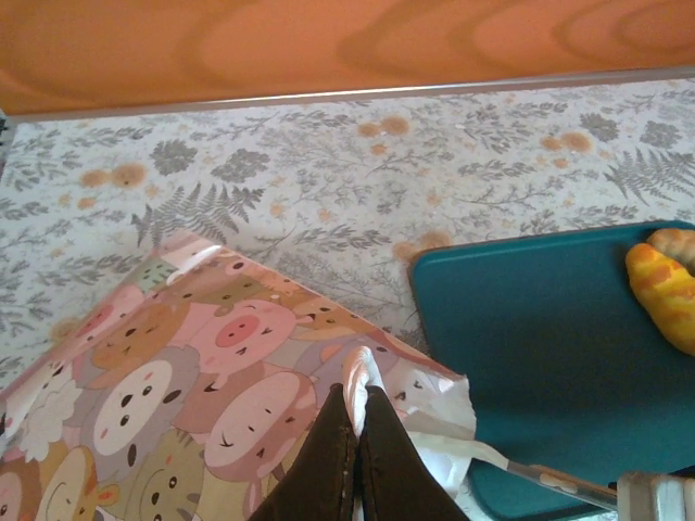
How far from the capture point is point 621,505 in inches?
6.57

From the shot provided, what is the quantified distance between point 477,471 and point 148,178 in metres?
0.482

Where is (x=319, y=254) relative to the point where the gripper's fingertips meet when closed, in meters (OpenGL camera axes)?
(-0.033, 0.039, -0.381)

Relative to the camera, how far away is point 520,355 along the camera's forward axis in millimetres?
423

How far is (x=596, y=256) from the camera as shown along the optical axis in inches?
19.32

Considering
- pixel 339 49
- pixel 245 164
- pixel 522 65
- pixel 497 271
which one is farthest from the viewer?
pixel 522 65

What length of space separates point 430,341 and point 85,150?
0.487 meters

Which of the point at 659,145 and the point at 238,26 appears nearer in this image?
the point at 238,26

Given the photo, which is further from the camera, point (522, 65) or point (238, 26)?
point (522, 65)

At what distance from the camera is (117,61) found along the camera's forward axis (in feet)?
1.817

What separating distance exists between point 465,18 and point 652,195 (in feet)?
1.156

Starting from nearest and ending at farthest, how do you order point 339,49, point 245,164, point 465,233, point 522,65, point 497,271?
1. point 497,271
2. point 465,233
3. point 245,164
4. point 339,49
5. point 522,65

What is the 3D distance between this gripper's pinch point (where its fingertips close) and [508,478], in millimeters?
339

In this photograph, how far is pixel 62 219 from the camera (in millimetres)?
479

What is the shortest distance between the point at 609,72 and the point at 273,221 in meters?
0.631

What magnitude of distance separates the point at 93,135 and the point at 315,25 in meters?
0.328

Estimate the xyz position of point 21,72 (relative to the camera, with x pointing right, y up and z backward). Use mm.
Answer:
(-423, 243, -543)

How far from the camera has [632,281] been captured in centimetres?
46.0

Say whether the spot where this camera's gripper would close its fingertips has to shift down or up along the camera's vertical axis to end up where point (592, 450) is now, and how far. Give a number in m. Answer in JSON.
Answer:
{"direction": "down", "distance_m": 0.140}

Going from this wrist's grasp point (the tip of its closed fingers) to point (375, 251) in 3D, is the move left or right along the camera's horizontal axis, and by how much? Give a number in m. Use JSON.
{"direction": "right", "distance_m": 0.029}

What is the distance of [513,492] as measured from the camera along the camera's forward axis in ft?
1.173

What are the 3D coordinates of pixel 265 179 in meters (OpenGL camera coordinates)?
(-0.103, 0.100, -0.530)

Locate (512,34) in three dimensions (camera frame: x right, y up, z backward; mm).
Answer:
(246, 339, -631)

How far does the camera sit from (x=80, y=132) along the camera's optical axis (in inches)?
21.75

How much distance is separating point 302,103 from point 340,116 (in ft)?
0.201

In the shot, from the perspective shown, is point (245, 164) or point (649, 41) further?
point (649, 41)

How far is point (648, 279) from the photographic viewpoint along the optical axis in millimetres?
444
